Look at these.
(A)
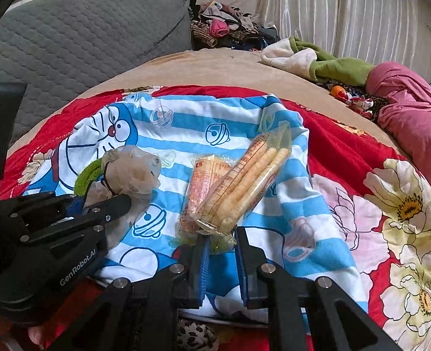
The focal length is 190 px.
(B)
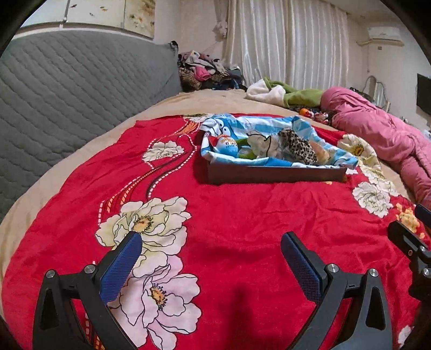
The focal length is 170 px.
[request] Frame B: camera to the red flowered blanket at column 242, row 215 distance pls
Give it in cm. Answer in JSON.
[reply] {"estimate_cm": 21.7}
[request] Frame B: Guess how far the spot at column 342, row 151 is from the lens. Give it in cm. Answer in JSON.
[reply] {"estimate_cm": 28.9}
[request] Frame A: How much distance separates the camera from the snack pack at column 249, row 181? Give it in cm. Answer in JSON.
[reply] {"estimate_cm": 11.9}
